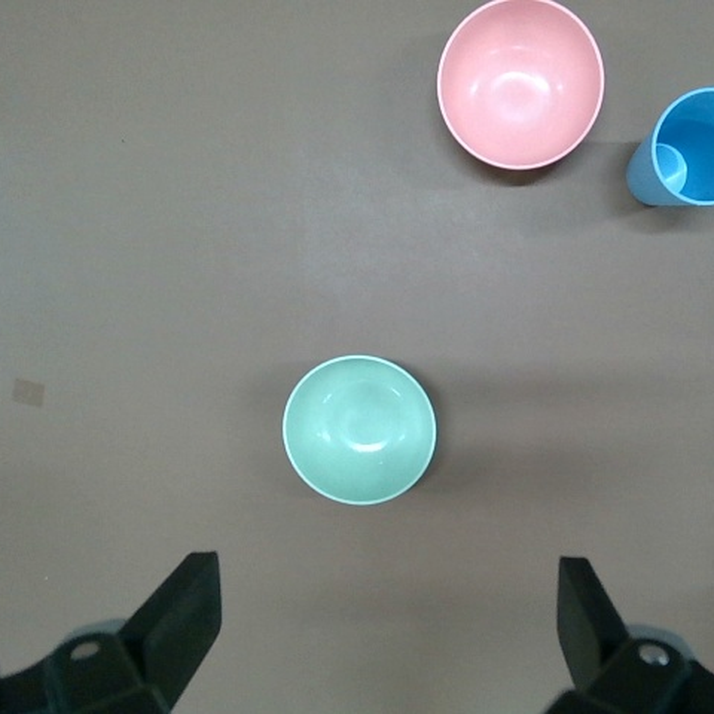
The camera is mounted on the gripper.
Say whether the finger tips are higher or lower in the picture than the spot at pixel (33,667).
higher
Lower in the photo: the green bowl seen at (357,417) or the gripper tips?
the gripper tips
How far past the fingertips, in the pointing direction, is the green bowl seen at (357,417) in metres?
0.393m
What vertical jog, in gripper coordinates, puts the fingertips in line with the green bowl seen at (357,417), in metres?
down: 0.042m
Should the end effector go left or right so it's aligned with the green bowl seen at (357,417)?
left
